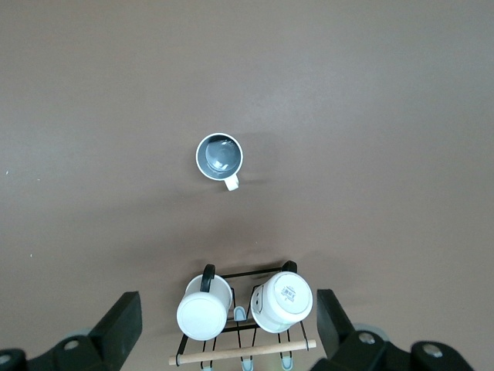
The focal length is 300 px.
**What's the offset between my fingertips and the cup at pixel column 206, row 301, per axis of my own frame? Use inches. Roughly is fine.**
2 inches to the left, 7 inches down, 13 inches forward

